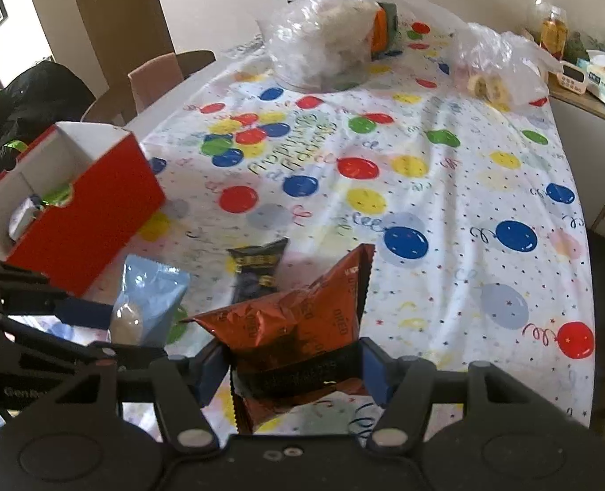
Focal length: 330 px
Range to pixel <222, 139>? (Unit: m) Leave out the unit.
0.446
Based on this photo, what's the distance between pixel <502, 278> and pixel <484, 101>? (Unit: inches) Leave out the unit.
14.4
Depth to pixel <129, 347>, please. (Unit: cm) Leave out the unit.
15.6
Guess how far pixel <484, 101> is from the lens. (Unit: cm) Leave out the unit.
45.9
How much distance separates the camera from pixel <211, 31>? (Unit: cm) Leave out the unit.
95.9
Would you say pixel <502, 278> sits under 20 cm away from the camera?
No.
